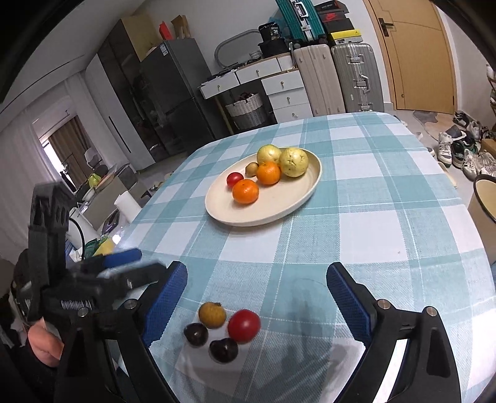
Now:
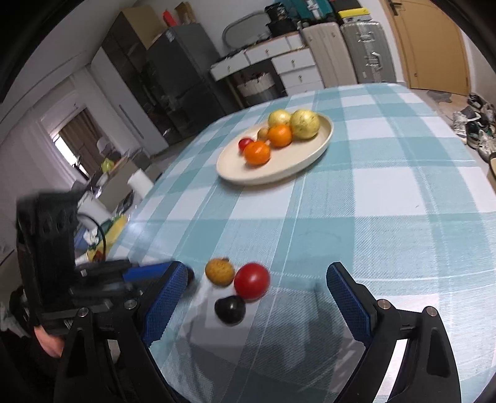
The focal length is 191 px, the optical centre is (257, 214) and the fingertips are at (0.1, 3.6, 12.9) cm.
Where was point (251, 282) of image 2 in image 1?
[243, 327]
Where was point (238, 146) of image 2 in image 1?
[226, 180]
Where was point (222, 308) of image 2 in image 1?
[216, 349]
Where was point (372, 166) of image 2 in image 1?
[358, 210]
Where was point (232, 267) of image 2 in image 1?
[224, 312]
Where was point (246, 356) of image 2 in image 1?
[240, 390]
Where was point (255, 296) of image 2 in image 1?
[247, 339]
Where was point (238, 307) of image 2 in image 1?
[231, 347]
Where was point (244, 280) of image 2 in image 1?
[236, 326]
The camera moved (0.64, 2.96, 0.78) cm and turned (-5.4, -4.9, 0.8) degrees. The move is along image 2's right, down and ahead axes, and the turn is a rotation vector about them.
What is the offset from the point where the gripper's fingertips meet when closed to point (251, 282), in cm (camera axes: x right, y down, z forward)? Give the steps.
In image 1: (243, 327)
Lens distortion: too large to triangulate
Depth ≈ 13.7 cm
Right of the camera ≈ -0.4 cm
Down from the camera ≈ 5.1 cm
From the fingertips = (right, down, depth) − fingertips = (-0.4, 5.1, 13.7) − (0.1, 3.6, 12.9) = (-0.5, 1.5, 0.8) cm
Between the fingers? maybe
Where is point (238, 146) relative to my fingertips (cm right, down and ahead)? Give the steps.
In image 1: (226, 180)
Lens distortion: too large to triangulate
Depth ≈ 33.3 cm
Right of the camera ≈ -3.5 cm
Down from the camera ≈ -12.5 cm
From the fingertips = (right, down, depth) − fingertips = (-3.5, -12.5, 33.3) − (0.1, 3.6, 12.9) = (-3.6, -16.1, 20.4) cm
Between the fingers? no
